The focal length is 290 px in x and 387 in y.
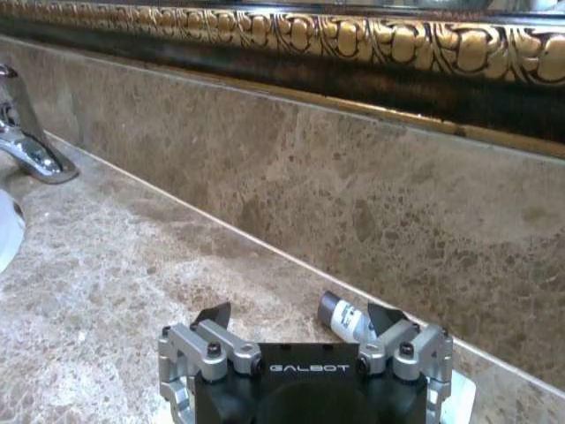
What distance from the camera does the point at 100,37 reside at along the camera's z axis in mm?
370

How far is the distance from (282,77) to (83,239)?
0.860 ft

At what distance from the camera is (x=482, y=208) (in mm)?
201

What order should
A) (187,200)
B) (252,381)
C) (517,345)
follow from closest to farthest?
1. (252,381)
2. (517,345)
3. (187,200)

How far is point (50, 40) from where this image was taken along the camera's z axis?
443 mm

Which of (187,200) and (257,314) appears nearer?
(257,314)

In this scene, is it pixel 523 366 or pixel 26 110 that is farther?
pixel 26 110

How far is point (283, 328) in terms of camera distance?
0.802ft

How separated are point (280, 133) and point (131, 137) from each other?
26.0 cm

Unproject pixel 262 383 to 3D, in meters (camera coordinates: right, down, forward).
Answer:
(-0.009, 0.050, 0.116)

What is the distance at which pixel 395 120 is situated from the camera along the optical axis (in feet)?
0.712

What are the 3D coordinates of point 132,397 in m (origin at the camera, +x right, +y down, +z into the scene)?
(-0.105, 0.093, 0.196)

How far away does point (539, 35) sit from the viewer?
155mm

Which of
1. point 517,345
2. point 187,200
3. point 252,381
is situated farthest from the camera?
point 187,200

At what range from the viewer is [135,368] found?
212mm

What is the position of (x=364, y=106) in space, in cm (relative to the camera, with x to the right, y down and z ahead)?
(6.3, -6.6, 22.7)

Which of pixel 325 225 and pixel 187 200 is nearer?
pixel 325 225

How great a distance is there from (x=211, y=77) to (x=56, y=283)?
214 millimetres

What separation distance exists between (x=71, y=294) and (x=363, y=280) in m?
0.272

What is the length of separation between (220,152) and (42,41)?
1.264 feet

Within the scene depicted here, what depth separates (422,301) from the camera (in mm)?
245

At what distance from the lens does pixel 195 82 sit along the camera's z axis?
12.42 inches

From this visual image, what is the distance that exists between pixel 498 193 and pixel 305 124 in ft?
0.493
